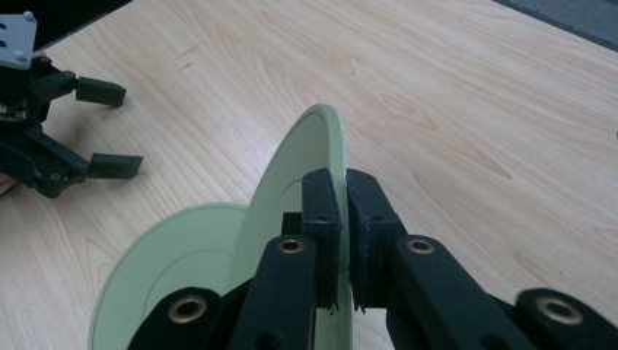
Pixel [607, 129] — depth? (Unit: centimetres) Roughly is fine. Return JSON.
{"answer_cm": 27}
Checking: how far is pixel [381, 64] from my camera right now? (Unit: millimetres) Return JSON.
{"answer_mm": 327}
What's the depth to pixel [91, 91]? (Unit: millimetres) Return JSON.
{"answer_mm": 308}
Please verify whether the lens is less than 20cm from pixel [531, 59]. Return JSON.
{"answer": false}
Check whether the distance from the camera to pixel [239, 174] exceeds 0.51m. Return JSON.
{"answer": false}
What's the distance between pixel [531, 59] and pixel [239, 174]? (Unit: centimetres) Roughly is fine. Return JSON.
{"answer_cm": 31}
